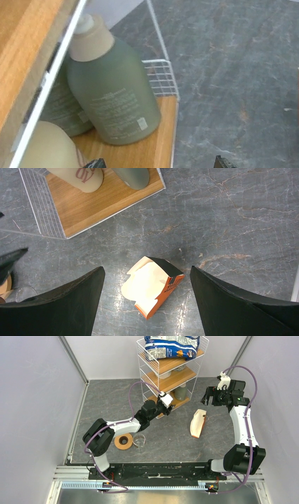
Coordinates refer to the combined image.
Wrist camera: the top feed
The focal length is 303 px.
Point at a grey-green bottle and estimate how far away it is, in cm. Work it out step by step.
Position in the image: (110, 92)
Opposite edges: (77, 99), (140, 59)
Size in pixels = √((140 − 77)² + (99 − 59)²) = 75 px
True size ≈ 8.4 cm
Distance = focal length × true size ÷ size in pixels = 303 × 8.4 ÷ 75 = 33.9 cm
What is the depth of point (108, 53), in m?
0.309
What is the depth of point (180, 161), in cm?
38.4
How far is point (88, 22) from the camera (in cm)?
29.3
